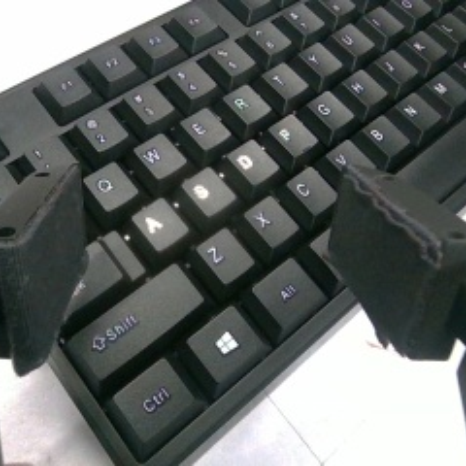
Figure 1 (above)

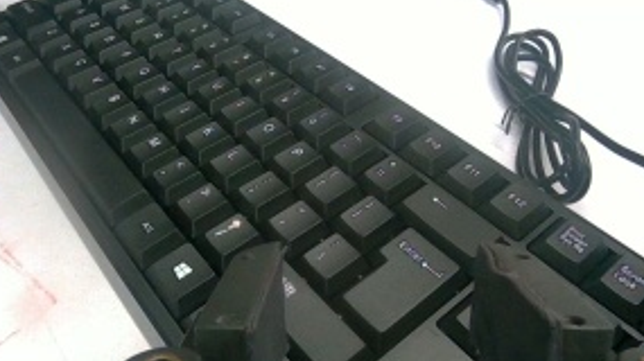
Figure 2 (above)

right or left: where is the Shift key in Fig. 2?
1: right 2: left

1

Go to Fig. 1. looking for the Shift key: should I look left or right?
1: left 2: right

1

